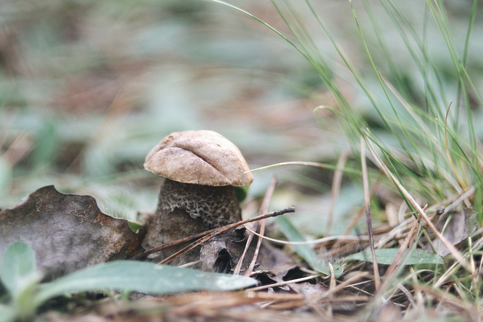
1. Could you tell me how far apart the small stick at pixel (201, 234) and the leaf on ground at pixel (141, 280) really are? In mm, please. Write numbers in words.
forty-five millimetres
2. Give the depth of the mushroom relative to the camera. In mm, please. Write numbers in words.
one hundred seventy-four millimetres
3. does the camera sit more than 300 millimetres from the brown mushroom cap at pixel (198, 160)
no
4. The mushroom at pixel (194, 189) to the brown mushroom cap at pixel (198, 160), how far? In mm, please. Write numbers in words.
twenty-two millimetres
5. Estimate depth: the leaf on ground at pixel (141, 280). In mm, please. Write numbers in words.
one hundred twenty-four millimetres
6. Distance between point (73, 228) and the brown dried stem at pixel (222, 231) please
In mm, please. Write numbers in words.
sixty-four millimetres
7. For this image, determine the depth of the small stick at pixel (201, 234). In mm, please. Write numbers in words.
one hundred sixty-five millimetres
